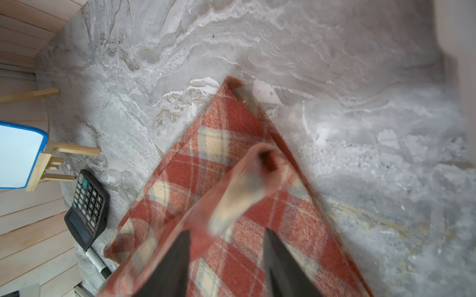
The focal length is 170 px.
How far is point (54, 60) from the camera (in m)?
0.416
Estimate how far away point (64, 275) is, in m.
0.579
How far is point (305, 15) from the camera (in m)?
0.149
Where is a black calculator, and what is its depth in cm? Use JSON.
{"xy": [86, 205], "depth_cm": 38.8}
